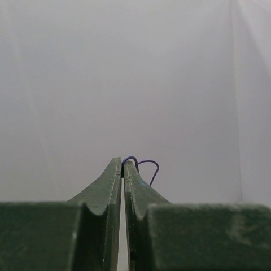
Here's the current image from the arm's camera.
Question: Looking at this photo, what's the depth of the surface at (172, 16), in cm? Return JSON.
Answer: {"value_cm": 72.6}

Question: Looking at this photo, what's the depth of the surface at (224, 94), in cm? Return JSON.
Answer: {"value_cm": 92.3}

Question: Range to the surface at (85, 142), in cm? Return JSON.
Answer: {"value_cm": 65.2}

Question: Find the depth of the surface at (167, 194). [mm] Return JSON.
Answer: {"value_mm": 853}

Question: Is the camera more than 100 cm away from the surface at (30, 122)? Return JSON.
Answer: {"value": false}

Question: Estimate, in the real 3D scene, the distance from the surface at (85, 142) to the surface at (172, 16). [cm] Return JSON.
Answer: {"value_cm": 49.5}

